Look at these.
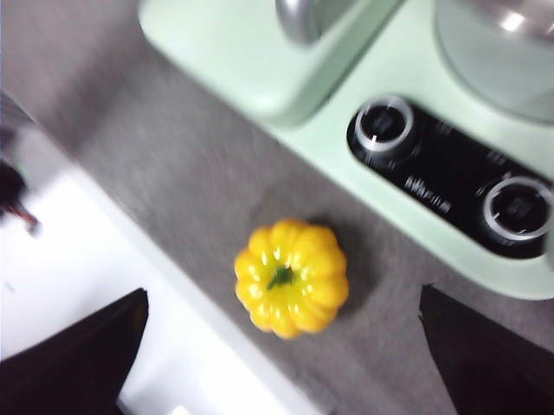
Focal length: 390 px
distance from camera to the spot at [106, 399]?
~0.099 metres.
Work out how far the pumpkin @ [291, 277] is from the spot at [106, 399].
~0.174 metres.
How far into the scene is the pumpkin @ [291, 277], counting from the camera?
~0.266 metres.
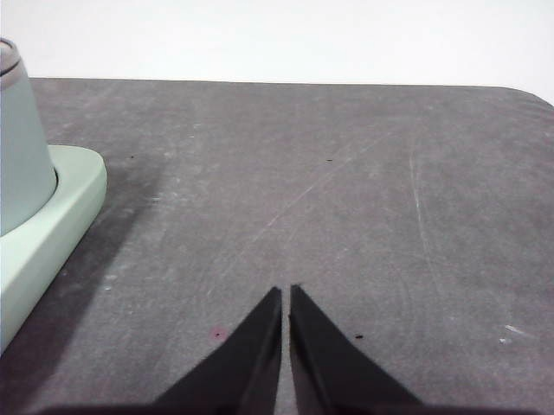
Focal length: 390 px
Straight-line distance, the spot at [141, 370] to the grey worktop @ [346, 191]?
~0.249 metres.
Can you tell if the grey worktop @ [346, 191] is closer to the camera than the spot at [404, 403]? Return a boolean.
False
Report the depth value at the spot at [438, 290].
~0.289 metres.
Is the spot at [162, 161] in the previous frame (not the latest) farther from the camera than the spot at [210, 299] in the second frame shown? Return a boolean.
True
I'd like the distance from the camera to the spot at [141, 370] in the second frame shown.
~0.228 metres.
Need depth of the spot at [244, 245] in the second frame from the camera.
~0.323 metres.
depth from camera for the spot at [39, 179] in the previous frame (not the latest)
~0.427 metres.
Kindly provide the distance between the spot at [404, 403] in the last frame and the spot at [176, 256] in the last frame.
~0.265 metres.
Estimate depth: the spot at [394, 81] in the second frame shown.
~0.678 metres.
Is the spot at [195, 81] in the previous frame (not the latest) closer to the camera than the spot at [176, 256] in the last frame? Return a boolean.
False
